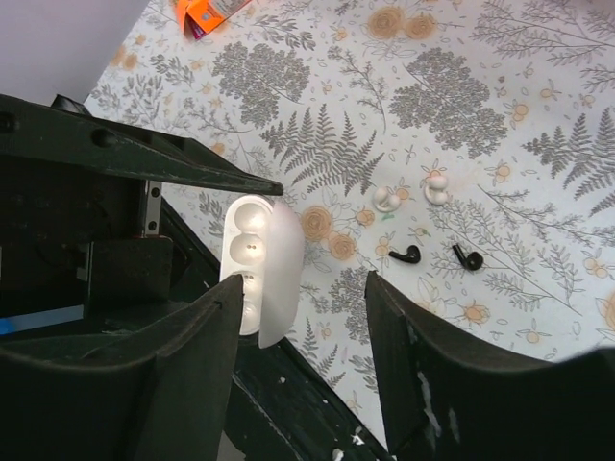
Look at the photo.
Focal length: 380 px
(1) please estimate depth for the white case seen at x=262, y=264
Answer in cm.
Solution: Approx. 17.3 centimeters
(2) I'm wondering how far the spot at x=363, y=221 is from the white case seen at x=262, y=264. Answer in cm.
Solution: Approx. 23.7 centimeters
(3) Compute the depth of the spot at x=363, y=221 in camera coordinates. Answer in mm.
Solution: Approx. 395 millimeters
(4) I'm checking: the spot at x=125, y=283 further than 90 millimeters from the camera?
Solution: Yes
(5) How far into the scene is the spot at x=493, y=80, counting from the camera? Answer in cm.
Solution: Approx. 36.2 centimeters
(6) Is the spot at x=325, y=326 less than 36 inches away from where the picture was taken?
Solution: Yes
